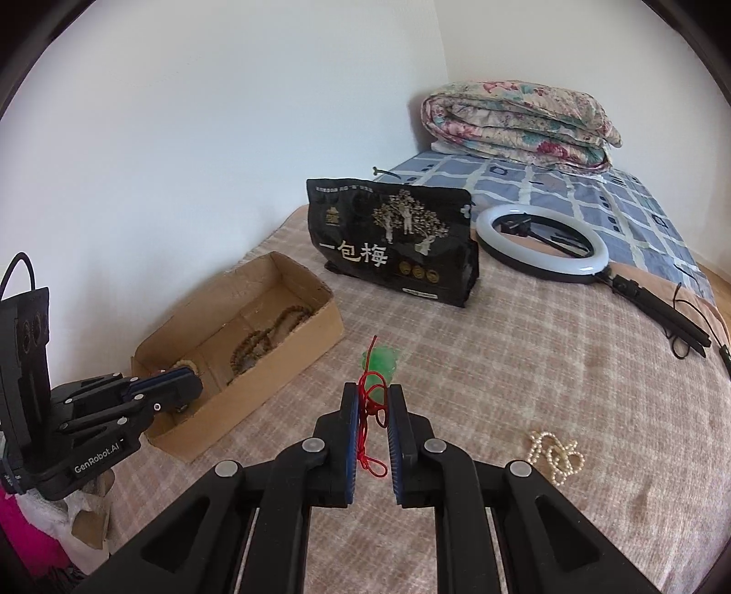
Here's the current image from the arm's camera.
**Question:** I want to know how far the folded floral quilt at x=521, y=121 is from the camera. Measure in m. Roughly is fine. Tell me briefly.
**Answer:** 0.68 m from the camera.

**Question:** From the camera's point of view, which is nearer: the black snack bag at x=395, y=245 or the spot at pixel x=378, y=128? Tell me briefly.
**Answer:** the black snack bag at x=395, y=245

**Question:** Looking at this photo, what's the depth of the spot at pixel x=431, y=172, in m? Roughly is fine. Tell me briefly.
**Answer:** About 0.78 m from the camera.

